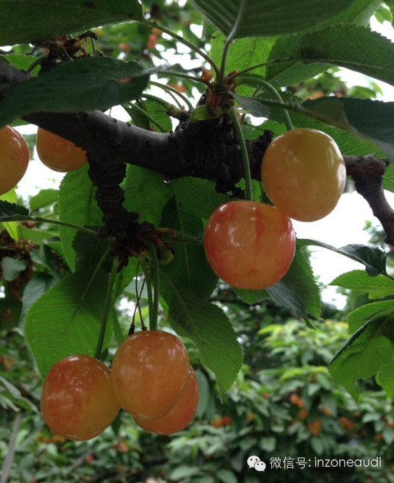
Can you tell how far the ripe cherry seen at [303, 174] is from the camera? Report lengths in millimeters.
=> Approx. 176 mm.
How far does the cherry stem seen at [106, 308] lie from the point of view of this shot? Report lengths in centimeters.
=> Approx. 21.6 cm.
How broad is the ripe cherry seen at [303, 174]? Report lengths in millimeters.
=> Approx. 22 mm.
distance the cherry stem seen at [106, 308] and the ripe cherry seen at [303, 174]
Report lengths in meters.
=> Approx. 0.073 m.
